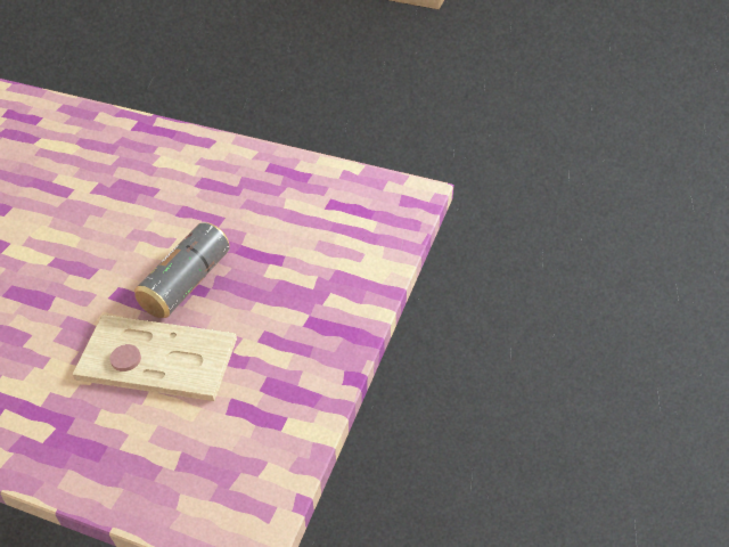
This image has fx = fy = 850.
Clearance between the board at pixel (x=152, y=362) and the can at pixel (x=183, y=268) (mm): 8
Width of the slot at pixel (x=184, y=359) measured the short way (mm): 23
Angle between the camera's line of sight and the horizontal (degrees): 48
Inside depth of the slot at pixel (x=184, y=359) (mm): 3
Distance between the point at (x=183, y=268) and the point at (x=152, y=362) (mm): 126
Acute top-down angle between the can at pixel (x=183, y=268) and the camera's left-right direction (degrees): 60
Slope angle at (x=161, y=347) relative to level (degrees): 0
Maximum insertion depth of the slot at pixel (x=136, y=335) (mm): 4
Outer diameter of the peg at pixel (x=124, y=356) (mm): 35
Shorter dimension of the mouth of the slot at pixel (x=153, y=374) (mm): 11
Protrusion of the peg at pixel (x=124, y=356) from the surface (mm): 7
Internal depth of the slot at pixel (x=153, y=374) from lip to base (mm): 4
